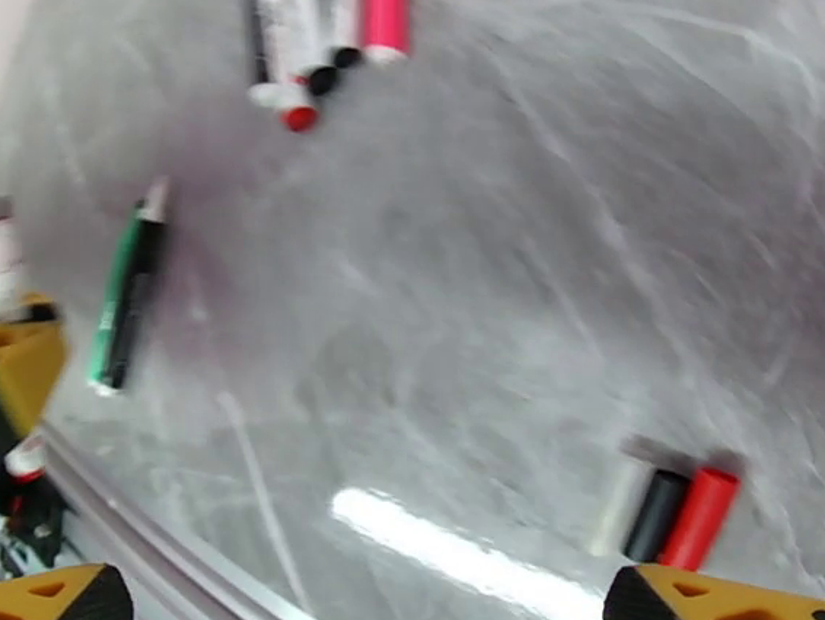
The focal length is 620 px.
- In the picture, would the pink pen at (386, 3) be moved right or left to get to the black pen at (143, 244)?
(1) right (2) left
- 2
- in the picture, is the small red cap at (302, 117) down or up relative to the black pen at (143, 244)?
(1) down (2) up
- 2
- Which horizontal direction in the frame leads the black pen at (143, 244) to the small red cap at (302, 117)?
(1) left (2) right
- 2
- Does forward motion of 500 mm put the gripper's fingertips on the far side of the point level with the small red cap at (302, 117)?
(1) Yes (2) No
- 1
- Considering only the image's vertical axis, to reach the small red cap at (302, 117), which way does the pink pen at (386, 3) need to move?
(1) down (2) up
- 1
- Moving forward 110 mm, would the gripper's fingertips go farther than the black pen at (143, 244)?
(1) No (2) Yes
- 1
